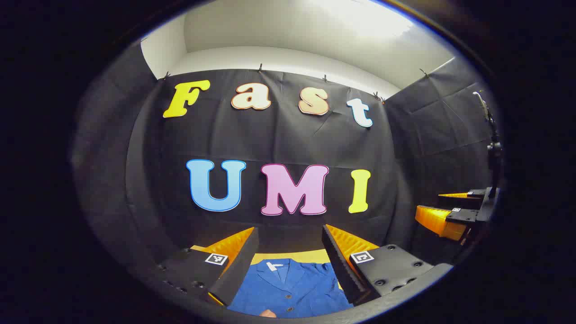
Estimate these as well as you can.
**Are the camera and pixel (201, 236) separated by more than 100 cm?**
No.

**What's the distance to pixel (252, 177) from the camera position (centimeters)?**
71.4 cm.

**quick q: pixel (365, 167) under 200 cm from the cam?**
Yes.

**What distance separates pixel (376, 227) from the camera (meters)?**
0.808 m.

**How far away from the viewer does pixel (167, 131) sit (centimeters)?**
65.6 cm.

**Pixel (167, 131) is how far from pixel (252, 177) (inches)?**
26.7 in.

